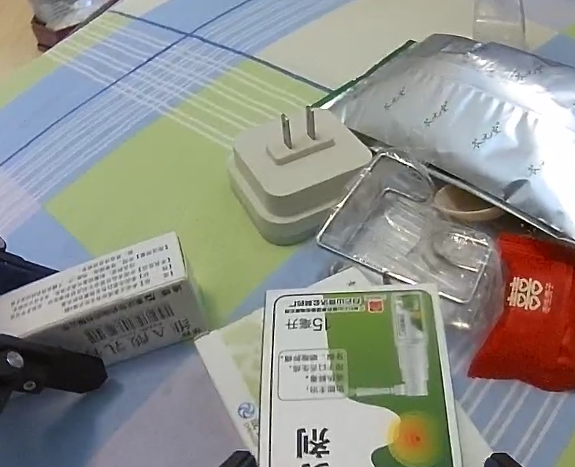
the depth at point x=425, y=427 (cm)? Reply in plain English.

Along the camera's viewing axis, point x=425, y=427 is 12.6 cm out.

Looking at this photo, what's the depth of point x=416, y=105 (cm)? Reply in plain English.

Along the camera's viewing axis, point x=416, y=105 is 26.5 cm out.

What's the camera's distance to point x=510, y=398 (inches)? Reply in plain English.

The estimated depth of point x=510, y=398 from the camera is 7.7 in.

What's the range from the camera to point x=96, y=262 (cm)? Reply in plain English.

Point x=96, y=262 sits 21.7 cm from the camera.

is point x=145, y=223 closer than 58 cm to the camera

Yes.

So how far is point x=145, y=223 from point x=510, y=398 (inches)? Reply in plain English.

As the crow flies, point x=145, y=223 to point x=510, y=398 is 7.8 in.

